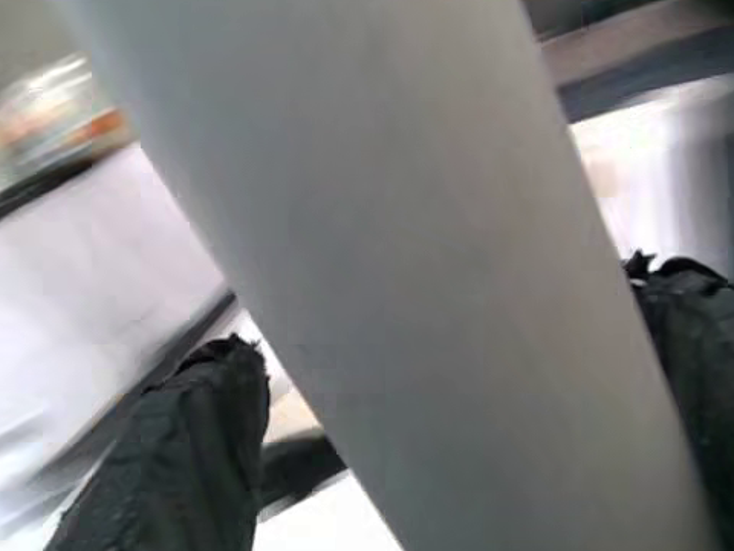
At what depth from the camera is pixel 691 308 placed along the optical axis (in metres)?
0.078

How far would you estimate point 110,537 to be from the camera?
0.059 meters

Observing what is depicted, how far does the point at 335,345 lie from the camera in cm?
6.1

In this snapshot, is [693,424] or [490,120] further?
[693,424]

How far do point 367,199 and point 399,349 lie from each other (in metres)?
0.015

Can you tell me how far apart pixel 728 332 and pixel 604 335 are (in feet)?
0.064

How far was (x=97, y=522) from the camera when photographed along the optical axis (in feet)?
0.203

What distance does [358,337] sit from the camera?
6.0 centimetres

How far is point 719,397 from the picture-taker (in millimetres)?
70

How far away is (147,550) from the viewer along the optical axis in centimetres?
6.1

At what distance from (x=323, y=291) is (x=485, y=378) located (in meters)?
0.018

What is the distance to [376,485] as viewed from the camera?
71 millimetres

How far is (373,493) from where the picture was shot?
7.2cm

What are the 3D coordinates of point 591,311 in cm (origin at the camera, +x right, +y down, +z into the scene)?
(2.3, 0.4, 6.3)

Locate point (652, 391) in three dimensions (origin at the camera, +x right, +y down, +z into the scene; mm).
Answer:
(32, 13, 69)

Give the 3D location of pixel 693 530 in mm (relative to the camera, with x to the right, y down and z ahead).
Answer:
(38, 29, 71)

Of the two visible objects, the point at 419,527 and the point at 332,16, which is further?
the point at 419,527

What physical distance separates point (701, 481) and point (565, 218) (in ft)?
0.127

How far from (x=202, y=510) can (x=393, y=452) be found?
2.4 centimetres

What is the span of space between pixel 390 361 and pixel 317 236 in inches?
0.57
